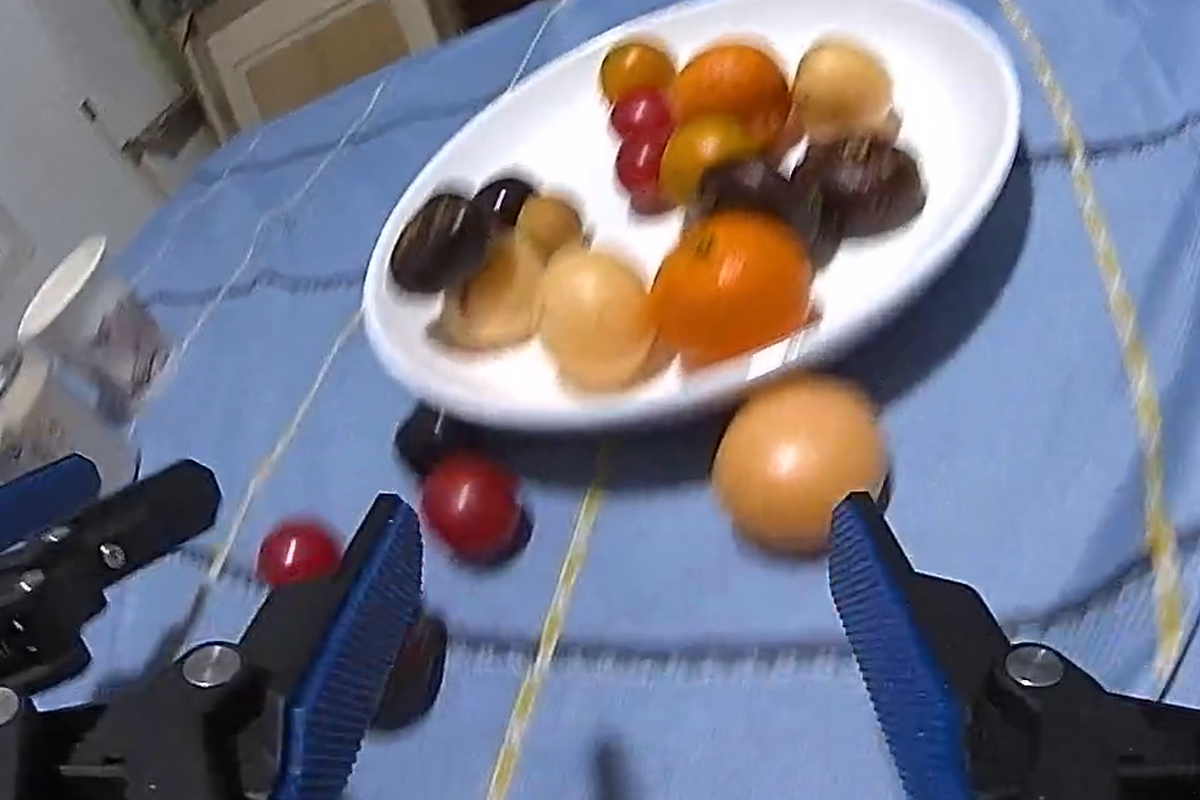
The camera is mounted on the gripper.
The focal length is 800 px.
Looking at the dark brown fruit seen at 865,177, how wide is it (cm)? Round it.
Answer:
That'd be about 4 cm.
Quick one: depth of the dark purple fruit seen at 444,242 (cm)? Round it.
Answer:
Approximately 26 cm.
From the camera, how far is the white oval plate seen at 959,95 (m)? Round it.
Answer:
Roughly 0.27 m from the viewpoint.
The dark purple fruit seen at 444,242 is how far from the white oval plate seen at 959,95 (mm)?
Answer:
~190 mm
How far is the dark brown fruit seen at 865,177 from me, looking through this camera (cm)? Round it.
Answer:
About 24 cm.
